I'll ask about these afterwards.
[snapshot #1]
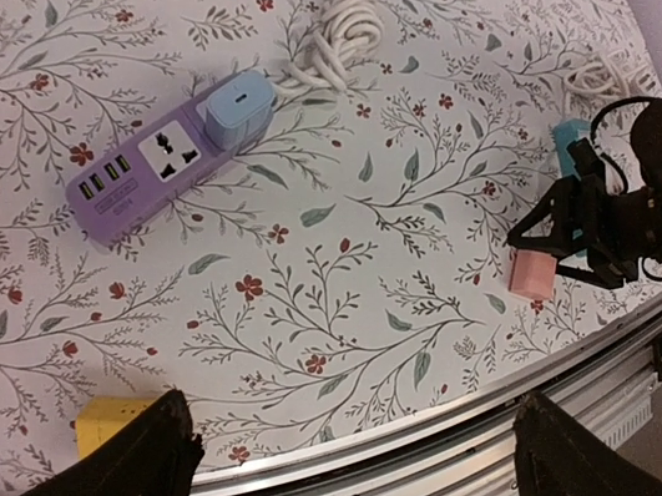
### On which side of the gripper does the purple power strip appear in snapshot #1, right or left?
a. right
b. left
b

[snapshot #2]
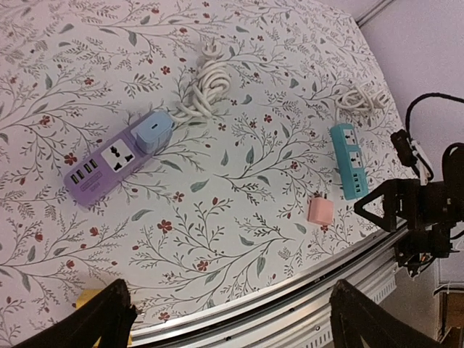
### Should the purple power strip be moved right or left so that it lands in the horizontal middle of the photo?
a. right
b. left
a

